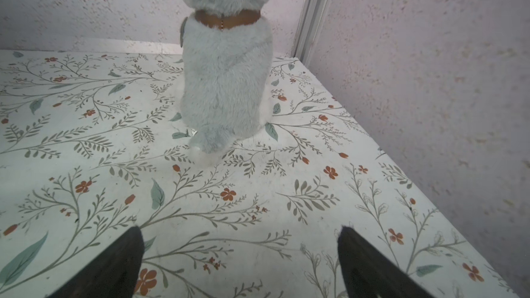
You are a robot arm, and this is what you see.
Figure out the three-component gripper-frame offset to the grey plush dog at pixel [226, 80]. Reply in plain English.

About 1.7 cm to the left, 3.3 cm up and 14.6 cm forward.

